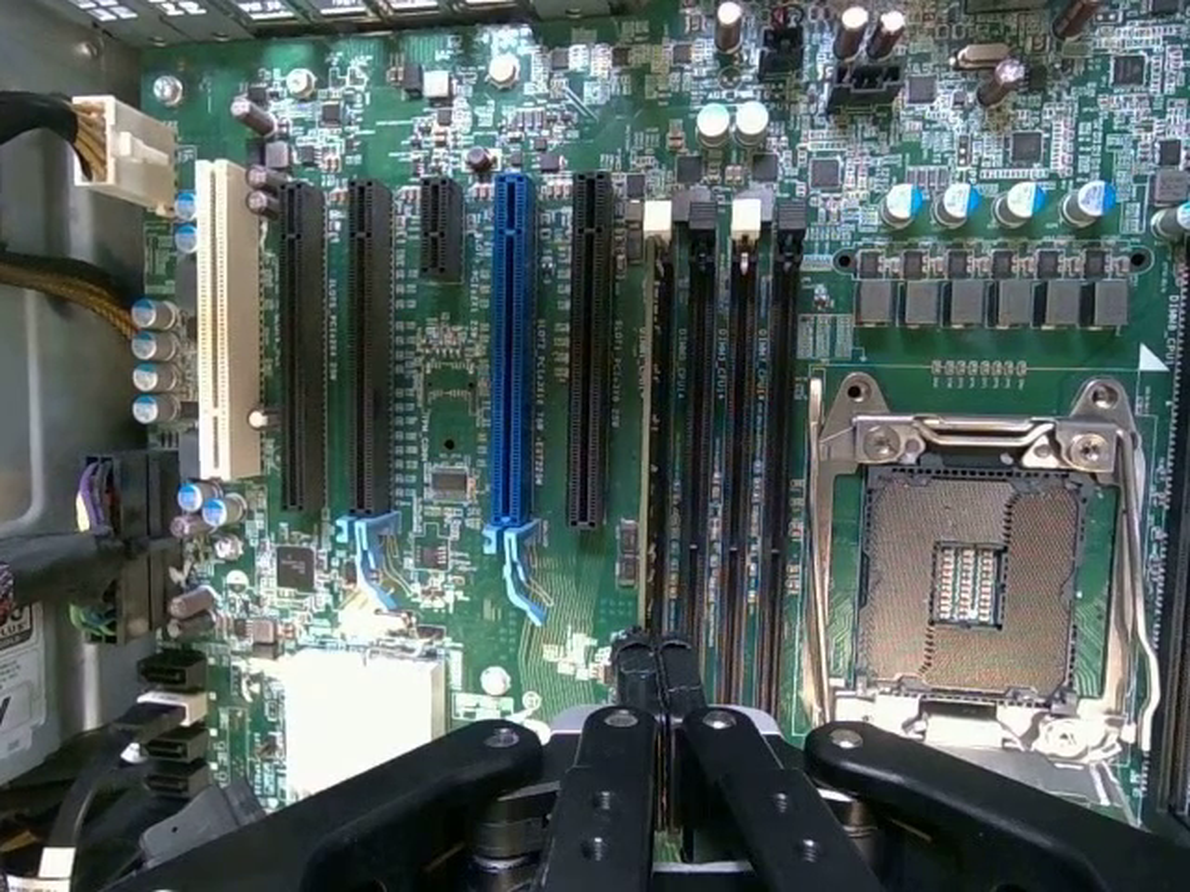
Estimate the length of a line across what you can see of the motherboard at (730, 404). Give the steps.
Real span ≈ 27.0 cm
Opposite edges: (145, 395), (1175, 411)
Span in the image = sqrt((1175 - 145)^2 + (411 - 395)^2) = 1030 px
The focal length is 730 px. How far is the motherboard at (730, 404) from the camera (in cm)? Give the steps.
Depth = focal length * real span / span in the image = 730 * 27.0 / 1030 = 19.1 cm
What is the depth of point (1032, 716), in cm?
17.8
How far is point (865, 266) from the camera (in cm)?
18.0
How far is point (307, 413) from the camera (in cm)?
20.2
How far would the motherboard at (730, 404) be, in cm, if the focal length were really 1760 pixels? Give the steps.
Depth = focal length * real span / span in the image = 1760 * 27.0 / 1030 = 46.1 cm
